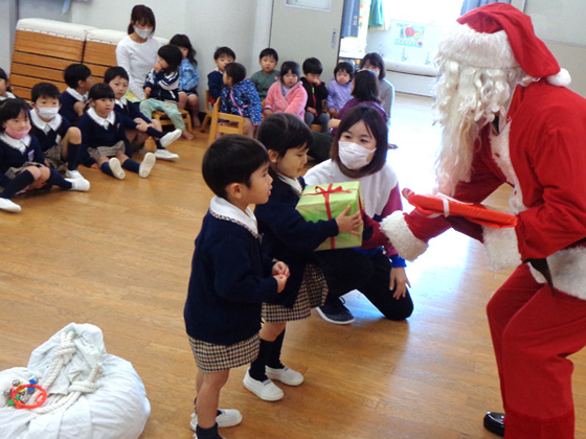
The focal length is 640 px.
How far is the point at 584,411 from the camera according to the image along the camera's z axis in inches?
90.1

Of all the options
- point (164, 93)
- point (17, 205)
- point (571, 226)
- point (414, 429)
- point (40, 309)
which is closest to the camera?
point (571, 226)

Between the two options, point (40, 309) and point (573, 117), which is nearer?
point (573, 117)

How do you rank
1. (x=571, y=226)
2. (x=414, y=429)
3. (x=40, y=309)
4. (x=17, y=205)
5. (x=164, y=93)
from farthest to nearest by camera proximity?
(x=164, y=93) → (x=17, y=205) → (x=40, y=309) → (x=414, y=429) → (x=571, y=226)

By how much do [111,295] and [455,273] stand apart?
1831 mm

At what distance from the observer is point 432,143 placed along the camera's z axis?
23.0 feet

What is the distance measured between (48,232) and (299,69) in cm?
377

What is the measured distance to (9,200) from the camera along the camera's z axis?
3.87 m

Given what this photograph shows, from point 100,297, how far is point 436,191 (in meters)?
1.63

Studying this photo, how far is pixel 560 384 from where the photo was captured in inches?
65.8

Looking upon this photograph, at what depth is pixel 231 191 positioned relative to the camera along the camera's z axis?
1.75 metres

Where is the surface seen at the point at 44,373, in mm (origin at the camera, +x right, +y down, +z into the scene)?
(-755, 469, 1976)

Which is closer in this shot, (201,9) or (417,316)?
(417,316)

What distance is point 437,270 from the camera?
3558 millimetres

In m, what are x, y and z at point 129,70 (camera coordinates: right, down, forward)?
(-1.59, -1.45, 6.26)

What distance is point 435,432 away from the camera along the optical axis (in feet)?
6.92

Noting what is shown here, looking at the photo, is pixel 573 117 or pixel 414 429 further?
pixel 414 429

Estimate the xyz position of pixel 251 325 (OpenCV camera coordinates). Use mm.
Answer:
(-120, 308, 1864)

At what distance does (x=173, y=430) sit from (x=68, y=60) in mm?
5687

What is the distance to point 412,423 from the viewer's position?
7.03 feet

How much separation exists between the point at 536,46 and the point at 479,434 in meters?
1.28

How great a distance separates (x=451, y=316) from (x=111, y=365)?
160 cm

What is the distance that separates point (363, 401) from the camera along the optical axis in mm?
2241
